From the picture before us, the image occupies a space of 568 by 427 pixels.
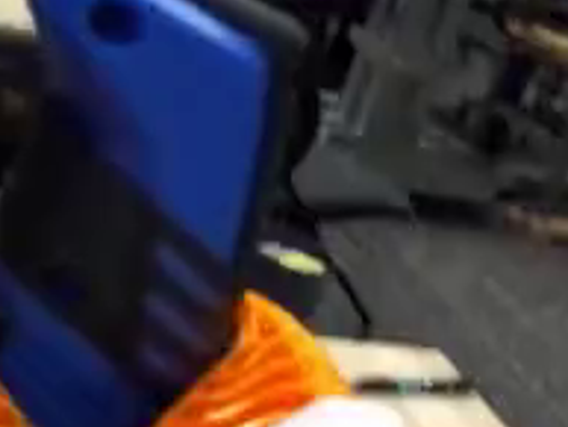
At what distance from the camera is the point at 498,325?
11.252 feet

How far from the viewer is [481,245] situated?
407.3 centimetres

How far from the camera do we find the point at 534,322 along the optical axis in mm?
3541

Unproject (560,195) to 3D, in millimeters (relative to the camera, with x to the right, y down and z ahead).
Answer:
(1057, -74, 4596)

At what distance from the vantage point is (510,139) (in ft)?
15.652

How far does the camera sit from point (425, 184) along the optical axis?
425.7 cm

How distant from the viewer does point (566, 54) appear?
13.850 ft

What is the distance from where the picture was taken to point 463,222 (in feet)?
14.002

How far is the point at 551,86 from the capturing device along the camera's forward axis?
15.466 ft

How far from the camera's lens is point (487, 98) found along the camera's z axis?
4759 mm

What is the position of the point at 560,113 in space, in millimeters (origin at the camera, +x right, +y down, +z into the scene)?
(1086, -411, 4707)

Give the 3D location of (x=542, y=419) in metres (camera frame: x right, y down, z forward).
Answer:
(0.634, 0.522, 2.962)
